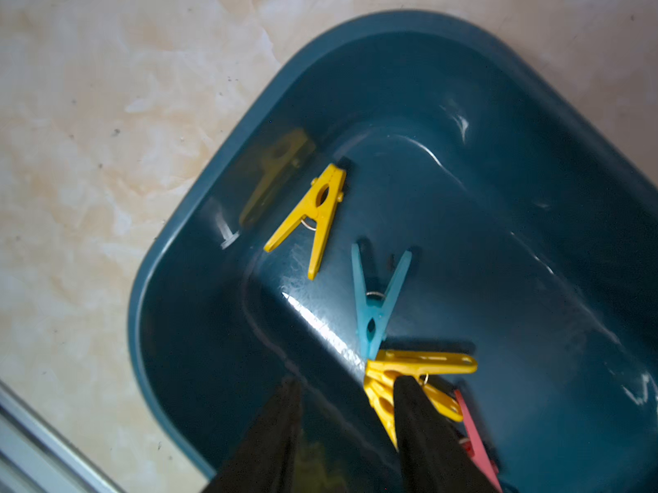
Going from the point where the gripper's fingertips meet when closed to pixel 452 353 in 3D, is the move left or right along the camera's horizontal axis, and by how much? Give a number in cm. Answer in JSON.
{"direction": "right", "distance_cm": 6.2}

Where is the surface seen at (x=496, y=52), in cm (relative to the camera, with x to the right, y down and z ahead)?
(4.8, -5.1, 7.5)

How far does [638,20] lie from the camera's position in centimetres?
12.1

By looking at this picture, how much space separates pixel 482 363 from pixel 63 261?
0.26m

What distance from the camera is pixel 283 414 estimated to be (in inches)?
3.02

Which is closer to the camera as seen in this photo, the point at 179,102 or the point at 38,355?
the point at 179,102

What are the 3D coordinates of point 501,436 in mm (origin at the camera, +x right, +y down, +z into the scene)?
(95, 98, 149)

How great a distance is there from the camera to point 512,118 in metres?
0.09

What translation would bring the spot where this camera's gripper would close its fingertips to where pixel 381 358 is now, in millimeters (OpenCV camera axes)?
(23, 6, 52)

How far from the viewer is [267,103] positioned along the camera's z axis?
8.9 cm

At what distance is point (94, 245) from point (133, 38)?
119 millimetres

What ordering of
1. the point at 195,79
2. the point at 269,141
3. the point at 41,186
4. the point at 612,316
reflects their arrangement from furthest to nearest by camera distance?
1. the point at 41,186
2. the point at 195,79
3. the point at 612,316
4. the point at 269,141

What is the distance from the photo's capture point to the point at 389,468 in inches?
6.30

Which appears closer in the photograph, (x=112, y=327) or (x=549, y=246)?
(x=549, y=246)

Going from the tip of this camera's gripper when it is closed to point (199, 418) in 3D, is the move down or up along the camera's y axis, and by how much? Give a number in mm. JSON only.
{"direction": "down", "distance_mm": 19}

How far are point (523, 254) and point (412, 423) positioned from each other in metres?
0.11

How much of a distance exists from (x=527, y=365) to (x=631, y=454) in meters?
0.07

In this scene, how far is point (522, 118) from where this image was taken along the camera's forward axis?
0.09m

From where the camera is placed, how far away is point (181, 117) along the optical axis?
16.3cm

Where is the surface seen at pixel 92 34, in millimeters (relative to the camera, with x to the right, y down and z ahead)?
(-138, -116, 167)

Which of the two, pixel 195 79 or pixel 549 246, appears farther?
pixel 195 79

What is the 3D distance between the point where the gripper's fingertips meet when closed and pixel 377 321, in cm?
5.4

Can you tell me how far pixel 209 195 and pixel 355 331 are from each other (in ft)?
0.34

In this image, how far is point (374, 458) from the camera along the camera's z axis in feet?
0.53

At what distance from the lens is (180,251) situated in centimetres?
10.7

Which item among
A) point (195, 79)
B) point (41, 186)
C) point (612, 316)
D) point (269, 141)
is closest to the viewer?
point (269, 141)

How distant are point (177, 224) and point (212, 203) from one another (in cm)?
1.3
